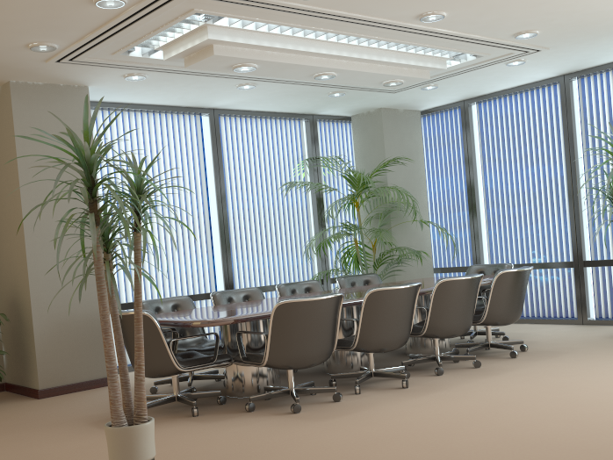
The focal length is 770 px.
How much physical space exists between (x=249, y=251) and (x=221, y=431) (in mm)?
4816

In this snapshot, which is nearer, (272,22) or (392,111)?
(272,22)

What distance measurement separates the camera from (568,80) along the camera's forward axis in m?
9.42

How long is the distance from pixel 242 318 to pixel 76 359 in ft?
8.38

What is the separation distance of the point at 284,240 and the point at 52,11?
5293mm

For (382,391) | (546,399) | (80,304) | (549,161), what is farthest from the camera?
(549,161)

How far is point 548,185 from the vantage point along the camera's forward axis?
980cm

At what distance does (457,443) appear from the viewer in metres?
4.47

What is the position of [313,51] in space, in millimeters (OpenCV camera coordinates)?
(66, -1577, 6948)

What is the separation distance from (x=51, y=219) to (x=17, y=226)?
329 millimetres

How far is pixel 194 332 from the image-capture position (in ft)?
24.6

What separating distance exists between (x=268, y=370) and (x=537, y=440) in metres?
2.72

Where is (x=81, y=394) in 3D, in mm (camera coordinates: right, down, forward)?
(-2171, 1587, 7385)

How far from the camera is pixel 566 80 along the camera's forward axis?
944cm

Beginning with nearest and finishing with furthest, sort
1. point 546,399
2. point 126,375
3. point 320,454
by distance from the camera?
point 126,375
point 320,454
point 546,399

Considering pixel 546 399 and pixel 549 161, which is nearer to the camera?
pixel 546 399

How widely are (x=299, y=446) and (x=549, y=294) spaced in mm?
6094

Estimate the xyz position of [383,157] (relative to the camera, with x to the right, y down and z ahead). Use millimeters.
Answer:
(1050, -984, 10653)

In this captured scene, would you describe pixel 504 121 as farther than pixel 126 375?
Yes

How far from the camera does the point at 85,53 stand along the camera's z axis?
21.9ft

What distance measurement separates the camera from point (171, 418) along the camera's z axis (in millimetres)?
5896

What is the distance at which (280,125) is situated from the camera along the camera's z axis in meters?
10.5

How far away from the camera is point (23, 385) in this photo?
7659mm
